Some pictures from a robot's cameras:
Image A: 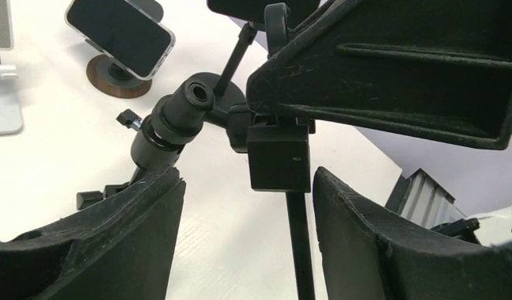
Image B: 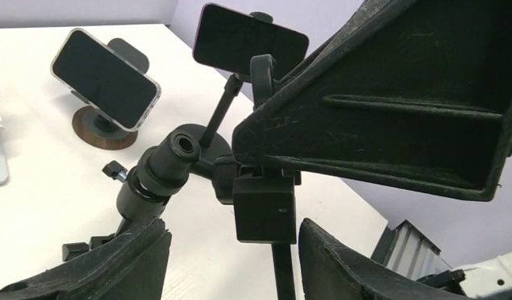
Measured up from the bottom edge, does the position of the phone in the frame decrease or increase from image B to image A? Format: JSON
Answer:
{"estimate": "increase"}
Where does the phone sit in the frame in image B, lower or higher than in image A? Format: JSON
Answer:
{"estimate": "lower"}
